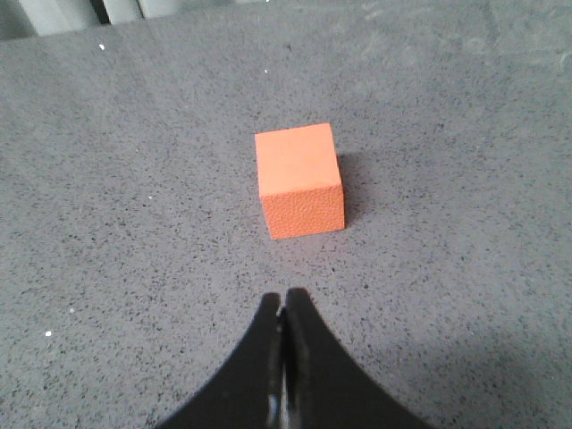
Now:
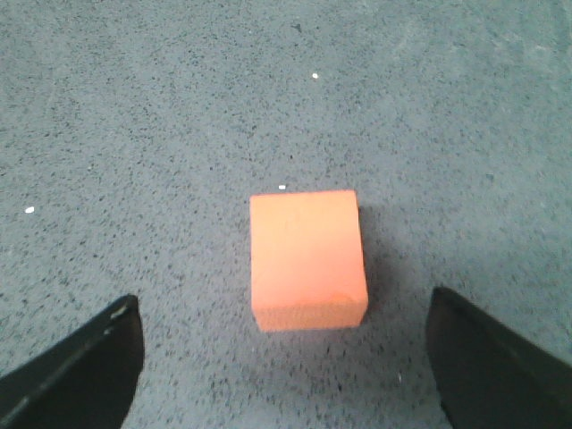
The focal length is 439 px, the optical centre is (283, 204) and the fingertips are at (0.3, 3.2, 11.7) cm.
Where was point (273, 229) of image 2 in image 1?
[272, 150]
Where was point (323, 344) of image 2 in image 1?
[319, 243]
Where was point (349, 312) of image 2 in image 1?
[331, 202]
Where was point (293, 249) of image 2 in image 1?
[287, 160]
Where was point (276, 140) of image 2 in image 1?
[276, 119]
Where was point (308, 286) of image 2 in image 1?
[298, 180]
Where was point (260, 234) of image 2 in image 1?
[263, 155]
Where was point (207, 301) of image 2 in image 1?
[230, 225]
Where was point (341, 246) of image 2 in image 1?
[321, 154]
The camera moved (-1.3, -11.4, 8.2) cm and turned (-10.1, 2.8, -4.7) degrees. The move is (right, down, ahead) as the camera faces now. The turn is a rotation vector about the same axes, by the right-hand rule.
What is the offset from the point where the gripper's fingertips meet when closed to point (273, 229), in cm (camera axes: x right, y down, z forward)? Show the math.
Same point in image 1: (272, 150)
Lens distortion: small
With the camera's turn undone = (272, 150) rotated by (10.1, -2.8, 4.7) degrees = (258, 67)
Parallax in y = 67 - 229 = -162 px
Pixels from centre = 67 - 204 = -137 px
Depth = (focal length * move down - pixels from centre * move ahead) / parallax = (439 * (-11.4) - (-137) * 8.2) / (-162) = (-5004.6 - (-1123.4)) / (-162) = -3881.2 / (-162) = 24.0 cm
Right of the camera = (x - centre x) * depth / focal length = (273 - 283) * 24.0 / 439 = -0.5 cm
Down from the camera = (y - centre y) * depth / focal length = (229 - 204) * 24.0 / 439 = 1.4 cm
Offset = (right, down, depth) - fingertips = (-0.5, 1.4, 24.0) - (0.3, 3.2, 11.7) = (-0.8, -1.8, 12.3) cm
Between the fingers? no
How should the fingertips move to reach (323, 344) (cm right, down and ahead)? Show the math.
Same point in image 1: (319, 243)
Lens distortion: small
With the camera's turn undone = (319, 243) rotated by (10.1, -2.8, 4.7) degrees = (297, 167)
Parallax in y = 167 - 344 = -177 px
Pixels from centre = 167 - 204 = -37 px
Depth = (focal length * move down - pixels from centre * move ahead) / parallax = (439 * (-11.4) - (-37) * 8.2) / (-177) = (-5004.6 - (-303.4)) / (-177) = -4701.2 / (-177) = 26.6 cm
Right of the camera = (x - centre x) * depth / focal length = (323 - 283) * 26.6 / 439 = 2.4 cm
Down from the camera = (y - centre y) * depth / focal length = (344 - 204) * 26.6 / 439 = 8.5 cm
Offset = (right, down, depth) - fingertips = (2.4, 8.5, 26.6) - (0.3, 3.2, 11.7) = (2.1, 5.3, 14.9) cm
Between the fingers? no
